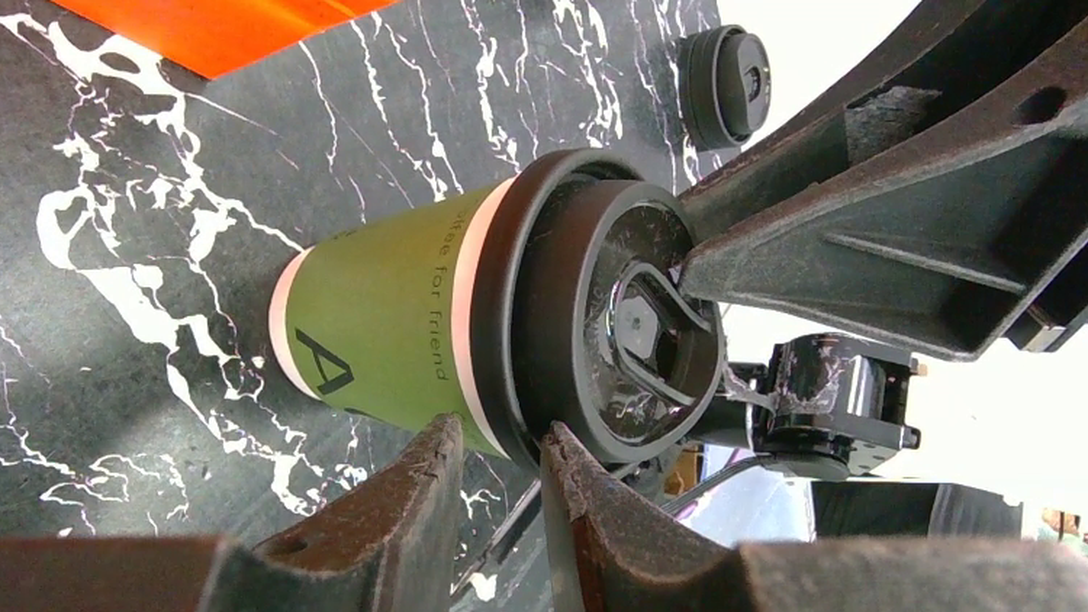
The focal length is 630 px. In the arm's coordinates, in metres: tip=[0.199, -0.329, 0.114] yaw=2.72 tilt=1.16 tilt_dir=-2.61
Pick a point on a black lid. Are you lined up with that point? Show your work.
Black lid: at (615, 344)
Spot straight below the gripper: (497, 428)
Offset right in the picture ≈ 0.021 m
Offset up in the picture ≈ 0.019 m
Picture right, in the arm's axes = (cos(yaw), sin(yaw)) = (cos(2.72), sin(2.72)) = (-0.912, 0.409)
Picture up, in the arm's axes = (-sin(yaw), cos(yaw)) = (-0.409, -0.912)
Move = offset right × picture right + offset up × picture up = 0.021 × (-0.912, 0.409) + 0.019 × (-0.409, -0.912) = (-0.027, -0.009) m
Target = tip + move = (0.199, -0.329) + (-0.027, -0.009) = (0.172, -0.338) m
Distance to move = √((-0.027)² + (-0.009)²) = 0.028 m
Lined up (within 0.02 m)? 0.028 ≥ 0.02, so no
